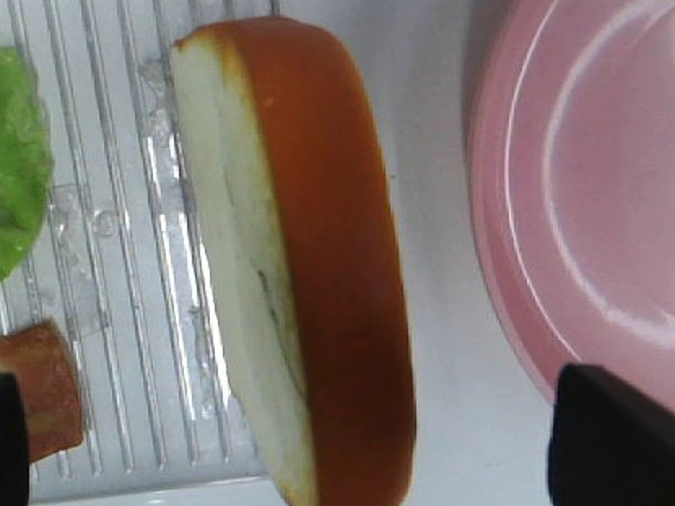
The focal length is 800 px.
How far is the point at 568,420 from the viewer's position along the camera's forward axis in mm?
118

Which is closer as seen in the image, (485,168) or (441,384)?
(485,168)

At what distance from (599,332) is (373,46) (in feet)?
0.375

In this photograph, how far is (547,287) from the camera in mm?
251

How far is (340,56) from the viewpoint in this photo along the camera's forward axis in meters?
0.131

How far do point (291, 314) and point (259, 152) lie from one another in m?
0.026

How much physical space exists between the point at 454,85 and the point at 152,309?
121 mm

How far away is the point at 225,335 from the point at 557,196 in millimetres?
111

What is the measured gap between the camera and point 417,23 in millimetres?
247

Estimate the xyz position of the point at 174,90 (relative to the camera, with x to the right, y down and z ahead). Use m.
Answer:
(-0.050, -0.050, 0.242)

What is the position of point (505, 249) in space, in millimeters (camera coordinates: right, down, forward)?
(49, -1, 241)

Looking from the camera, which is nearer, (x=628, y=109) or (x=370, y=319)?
(x=370, y=319)

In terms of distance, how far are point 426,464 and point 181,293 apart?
0.100 meters

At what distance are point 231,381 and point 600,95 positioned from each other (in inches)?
5.67

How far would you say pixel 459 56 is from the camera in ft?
0.819

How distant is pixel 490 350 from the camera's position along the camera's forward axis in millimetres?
270

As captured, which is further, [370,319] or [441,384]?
[441,384]

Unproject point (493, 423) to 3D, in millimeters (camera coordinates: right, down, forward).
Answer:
(51, 56, 274)

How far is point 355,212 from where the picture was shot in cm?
12.2

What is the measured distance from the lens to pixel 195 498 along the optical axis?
0.275m

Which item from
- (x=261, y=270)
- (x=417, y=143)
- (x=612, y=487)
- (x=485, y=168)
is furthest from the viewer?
(x=417, y=143)

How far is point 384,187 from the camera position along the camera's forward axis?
127 mm

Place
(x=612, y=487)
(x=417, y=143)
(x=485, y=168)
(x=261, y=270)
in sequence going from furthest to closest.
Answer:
(x=417, y=143)
(x=485, y=168)
(x=261, y=270)
(x=612, y=487)
